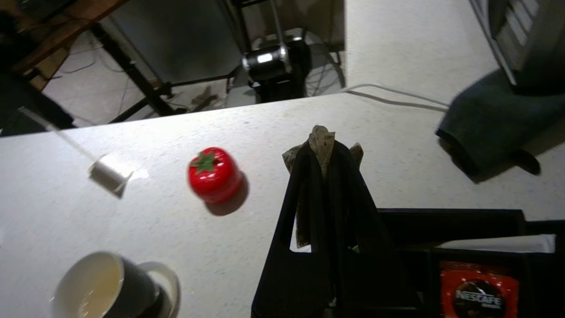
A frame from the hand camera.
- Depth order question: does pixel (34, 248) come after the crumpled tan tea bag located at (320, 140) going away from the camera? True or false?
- True
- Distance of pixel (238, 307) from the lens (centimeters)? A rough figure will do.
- Looks like 39 cm.
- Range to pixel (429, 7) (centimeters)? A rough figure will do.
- Depth: 59 cm.
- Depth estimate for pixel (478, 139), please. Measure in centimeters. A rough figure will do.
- 38 cm or so.
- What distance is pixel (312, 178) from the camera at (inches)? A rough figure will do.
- It's about 4 in away.
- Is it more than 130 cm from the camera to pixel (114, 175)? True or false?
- False
